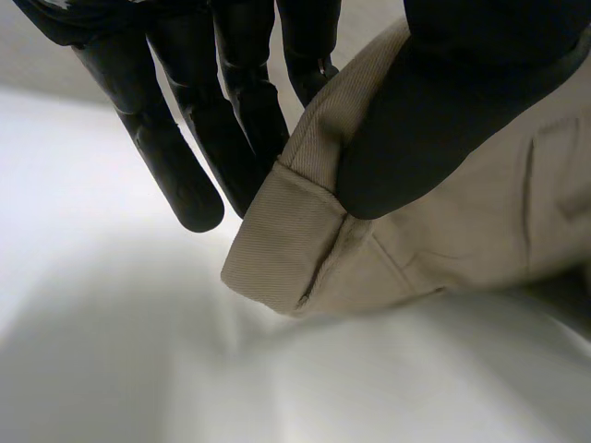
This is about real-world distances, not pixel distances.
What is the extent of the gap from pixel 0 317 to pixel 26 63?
47.8 centimetres

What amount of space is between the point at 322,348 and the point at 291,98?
491 mm

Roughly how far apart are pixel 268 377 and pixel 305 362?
3.6cm

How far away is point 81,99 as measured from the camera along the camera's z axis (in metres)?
0.58

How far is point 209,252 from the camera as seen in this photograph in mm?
360

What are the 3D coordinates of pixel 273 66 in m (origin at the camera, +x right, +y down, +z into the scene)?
(-0.039, -0.276, 0.632)

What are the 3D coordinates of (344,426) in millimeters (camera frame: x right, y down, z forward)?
(36, 148, 263)

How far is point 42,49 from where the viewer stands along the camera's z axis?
539 millimetres

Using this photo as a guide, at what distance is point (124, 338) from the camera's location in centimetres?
25.9

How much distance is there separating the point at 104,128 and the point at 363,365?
1.428 ft

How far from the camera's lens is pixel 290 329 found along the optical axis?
31.9 centimetres

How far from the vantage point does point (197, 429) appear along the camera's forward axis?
228mm

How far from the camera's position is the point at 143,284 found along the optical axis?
0.990 ft

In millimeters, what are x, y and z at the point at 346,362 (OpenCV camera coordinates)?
(43, 119, 312)

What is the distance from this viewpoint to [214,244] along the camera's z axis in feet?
1.22

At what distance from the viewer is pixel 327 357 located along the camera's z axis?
30.8 cm
